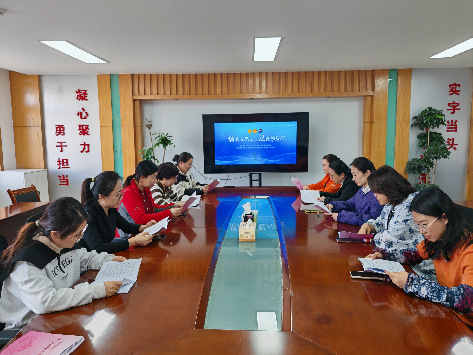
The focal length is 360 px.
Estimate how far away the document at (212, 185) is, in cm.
439.8
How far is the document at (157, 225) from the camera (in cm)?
250.4
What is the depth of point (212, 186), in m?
4.368
